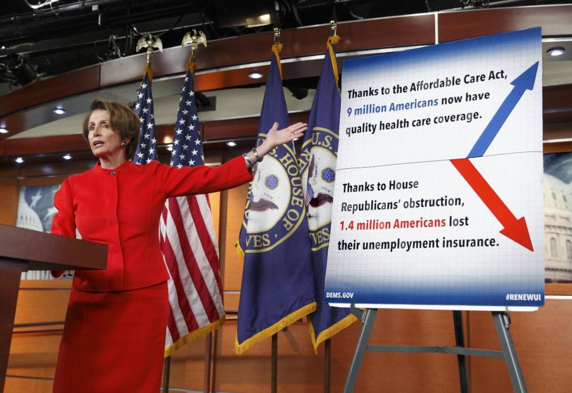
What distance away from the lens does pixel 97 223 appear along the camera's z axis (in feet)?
6.79

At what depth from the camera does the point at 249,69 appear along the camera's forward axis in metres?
3.58

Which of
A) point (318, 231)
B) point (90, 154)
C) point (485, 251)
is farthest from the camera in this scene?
point (90, 154)

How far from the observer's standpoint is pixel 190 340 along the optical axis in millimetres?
3287

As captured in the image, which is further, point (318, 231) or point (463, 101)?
point (318, 231)

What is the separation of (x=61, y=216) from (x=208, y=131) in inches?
111

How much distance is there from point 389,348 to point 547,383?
91.8 inches

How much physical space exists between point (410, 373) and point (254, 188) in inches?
76.4

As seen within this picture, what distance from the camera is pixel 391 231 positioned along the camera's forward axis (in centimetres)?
217

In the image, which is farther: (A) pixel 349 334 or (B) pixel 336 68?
(A) pixel 349 334

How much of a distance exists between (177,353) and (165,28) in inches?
109

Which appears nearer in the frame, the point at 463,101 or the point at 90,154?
the point at 463,101

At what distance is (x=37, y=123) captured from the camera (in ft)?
15.7

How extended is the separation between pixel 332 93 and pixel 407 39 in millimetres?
538

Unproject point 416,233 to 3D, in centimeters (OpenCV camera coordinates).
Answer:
(48, 14, 212)

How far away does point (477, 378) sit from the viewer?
3.98 m

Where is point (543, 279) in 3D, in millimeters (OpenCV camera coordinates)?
(826, 265, 1844)

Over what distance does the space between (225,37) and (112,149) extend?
2232mm

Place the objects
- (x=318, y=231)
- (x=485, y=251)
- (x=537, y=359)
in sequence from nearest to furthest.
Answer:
(x=485, y=251), (x=318, y=231), (x=537, y=359)

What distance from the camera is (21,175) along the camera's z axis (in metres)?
5.81

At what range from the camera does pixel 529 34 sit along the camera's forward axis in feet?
6.91

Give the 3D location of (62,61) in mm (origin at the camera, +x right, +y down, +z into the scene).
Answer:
(-2189, -1323, 5629)

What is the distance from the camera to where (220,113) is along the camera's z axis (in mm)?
5328
